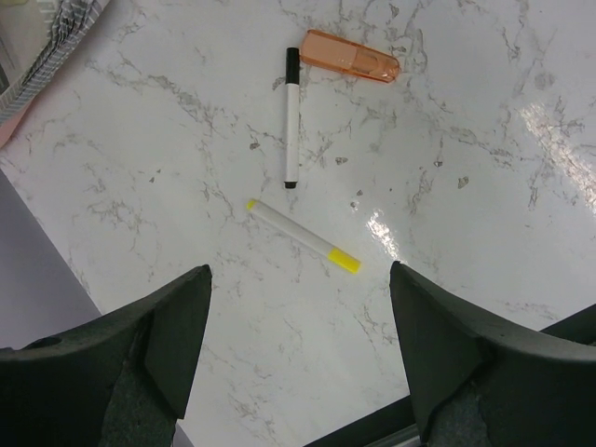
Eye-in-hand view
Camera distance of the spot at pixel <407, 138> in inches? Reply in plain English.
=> Close to 12.1 inches.
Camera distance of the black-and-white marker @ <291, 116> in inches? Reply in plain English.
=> Close to 12.8 inches.
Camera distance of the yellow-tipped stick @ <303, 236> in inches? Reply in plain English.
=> Close to 13.6 inches.
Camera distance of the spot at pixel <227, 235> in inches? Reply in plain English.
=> Close to 14.8 inches.
